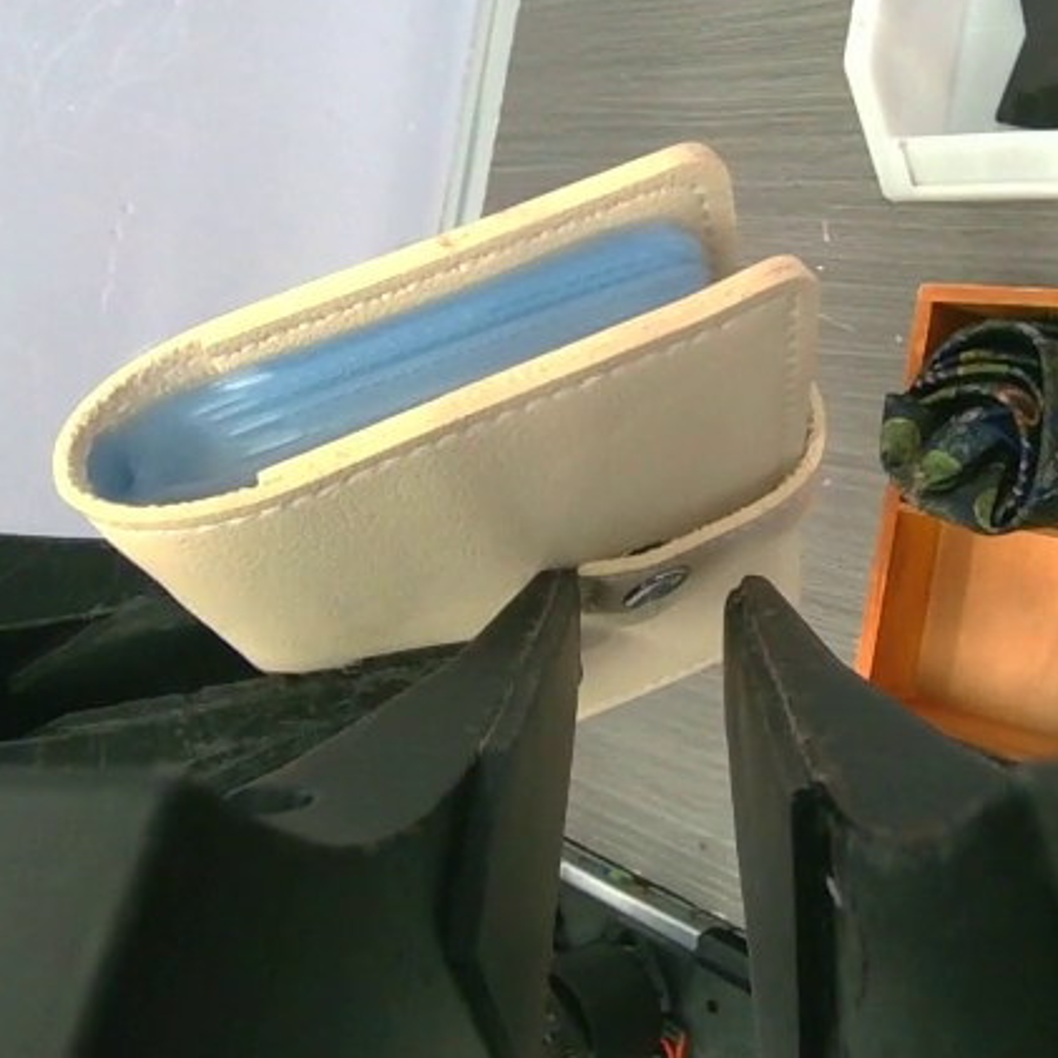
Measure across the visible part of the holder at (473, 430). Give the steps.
Physical size ≈ 7.5 cm
Opposite edges: (179, 601), (814, 362)
Apparent size = √((814 - 179)² + (601 - 362)²) = 678 px
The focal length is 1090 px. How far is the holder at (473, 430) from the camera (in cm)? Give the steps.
Distance = focal length · physical size / apparent size = 1090 · 7.5 / 678 = 12.1 cm
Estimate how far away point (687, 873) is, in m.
0.54
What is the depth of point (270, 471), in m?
0.10
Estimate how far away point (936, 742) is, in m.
0.09
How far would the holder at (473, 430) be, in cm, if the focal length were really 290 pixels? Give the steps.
Distance = focal length · physical size / apparent size = 290 · 7.5 / 678 = 3.2 cm
